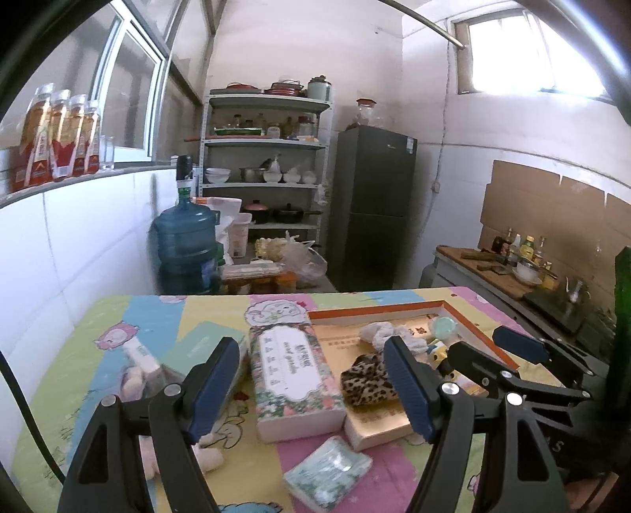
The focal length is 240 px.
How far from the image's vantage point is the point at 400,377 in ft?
0.29

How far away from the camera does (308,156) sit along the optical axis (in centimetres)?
202.9

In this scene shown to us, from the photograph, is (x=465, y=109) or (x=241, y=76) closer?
(x=465, y=109)

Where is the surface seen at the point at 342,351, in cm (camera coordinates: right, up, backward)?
(4.4, -11.1, -34.6)

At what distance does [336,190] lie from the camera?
2100mm

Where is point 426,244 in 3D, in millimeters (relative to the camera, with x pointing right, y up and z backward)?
(1015, 285, -1989)

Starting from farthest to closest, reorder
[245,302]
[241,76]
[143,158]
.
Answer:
1. [241,76]
2. [143,158]
3. [245,302]

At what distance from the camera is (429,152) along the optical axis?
1802 mm

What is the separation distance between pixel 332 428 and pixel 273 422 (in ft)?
0.23

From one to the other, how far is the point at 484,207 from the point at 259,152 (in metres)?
1.87

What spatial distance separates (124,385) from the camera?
0.504ft

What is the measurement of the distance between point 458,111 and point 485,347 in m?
2.00

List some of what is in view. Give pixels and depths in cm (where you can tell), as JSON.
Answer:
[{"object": "leopard scrunchie", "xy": [367, 381], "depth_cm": 26.0}, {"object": "pale green box", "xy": [205, 341], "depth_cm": 24.3}, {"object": "flowered box", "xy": [292, 379], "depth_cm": 22.2}, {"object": "dark fridge", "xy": [375, 205], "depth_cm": 188.1}, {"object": "mint tissue pack", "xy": [327, 472], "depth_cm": 15.5}, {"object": "blue water jug", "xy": [185, 245]}]

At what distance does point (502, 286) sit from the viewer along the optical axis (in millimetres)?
810

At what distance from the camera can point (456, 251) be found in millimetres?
1170

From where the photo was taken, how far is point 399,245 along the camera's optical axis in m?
2.10

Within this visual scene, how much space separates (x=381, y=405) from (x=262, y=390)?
146mm

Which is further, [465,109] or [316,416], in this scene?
[465,109]
